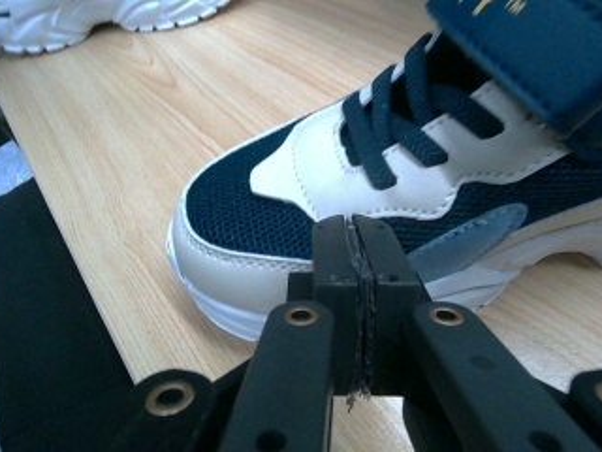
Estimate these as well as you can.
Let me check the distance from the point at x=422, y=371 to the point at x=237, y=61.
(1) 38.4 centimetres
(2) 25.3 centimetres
(2)
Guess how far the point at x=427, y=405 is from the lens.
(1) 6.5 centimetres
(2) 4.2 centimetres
(1)
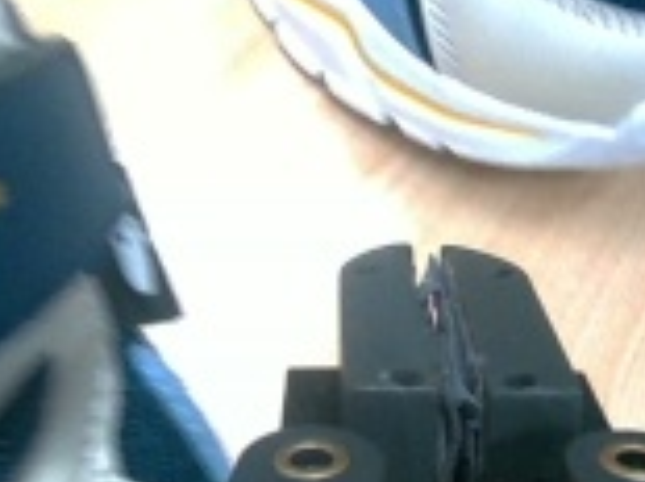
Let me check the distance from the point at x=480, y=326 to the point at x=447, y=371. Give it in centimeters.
0.6 centimetres
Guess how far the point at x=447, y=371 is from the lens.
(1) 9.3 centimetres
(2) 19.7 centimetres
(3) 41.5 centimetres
(1)
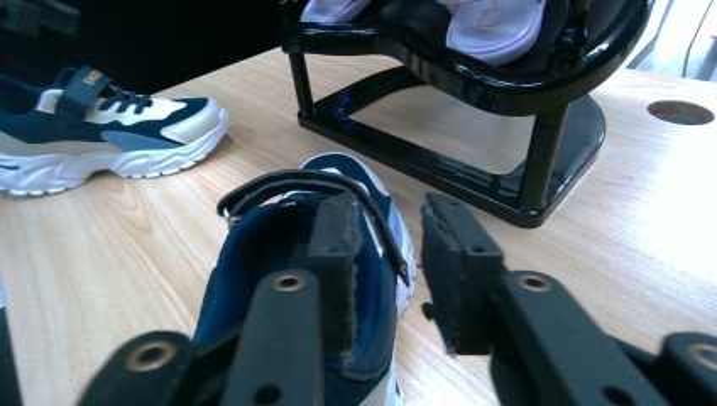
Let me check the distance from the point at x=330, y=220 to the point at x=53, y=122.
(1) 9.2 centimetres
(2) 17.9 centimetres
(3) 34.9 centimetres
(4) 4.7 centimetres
(3)
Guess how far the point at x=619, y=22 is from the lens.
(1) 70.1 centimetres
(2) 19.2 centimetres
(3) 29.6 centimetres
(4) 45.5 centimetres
(2)
